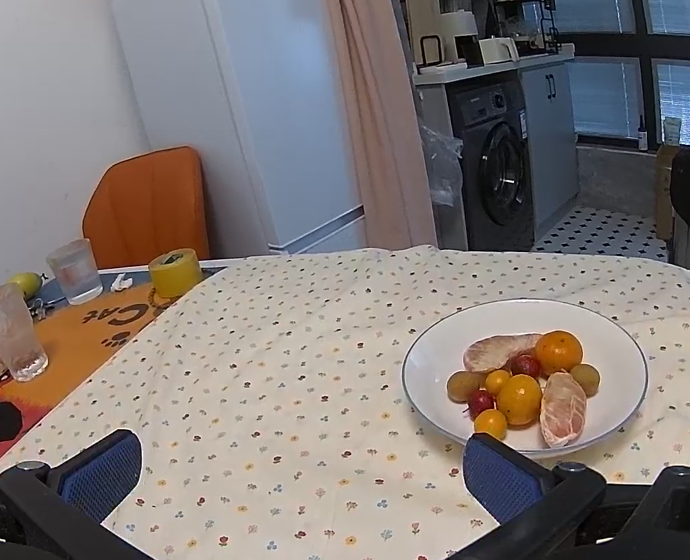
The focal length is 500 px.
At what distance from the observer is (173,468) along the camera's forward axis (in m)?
0.40

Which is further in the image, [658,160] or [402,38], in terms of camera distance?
[658,160]

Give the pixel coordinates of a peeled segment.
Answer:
(564, 410)

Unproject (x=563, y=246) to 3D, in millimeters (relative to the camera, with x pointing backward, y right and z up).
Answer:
(-2273, 1058, 175)

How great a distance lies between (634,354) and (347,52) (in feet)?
3.85

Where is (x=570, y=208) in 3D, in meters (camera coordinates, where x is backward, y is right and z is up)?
(-2.626, 1.273, 0.415)

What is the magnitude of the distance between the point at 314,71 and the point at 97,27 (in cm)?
71.9

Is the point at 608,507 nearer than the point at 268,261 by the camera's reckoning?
Yes

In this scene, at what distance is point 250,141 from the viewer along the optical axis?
3.821 ft

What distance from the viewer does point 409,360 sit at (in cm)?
42.2

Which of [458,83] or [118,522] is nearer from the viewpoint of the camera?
[118,522]

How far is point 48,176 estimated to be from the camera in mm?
1280

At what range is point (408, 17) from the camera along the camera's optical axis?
1.62m

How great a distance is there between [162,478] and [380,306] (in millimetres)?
317

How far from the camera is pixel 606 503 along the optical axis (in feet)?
0.26

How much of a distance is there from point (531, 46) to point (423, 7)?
39.71 inches

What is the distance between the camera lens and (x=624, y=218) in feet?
8.07

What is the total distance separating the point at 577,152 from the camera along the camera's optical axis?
259.3cm
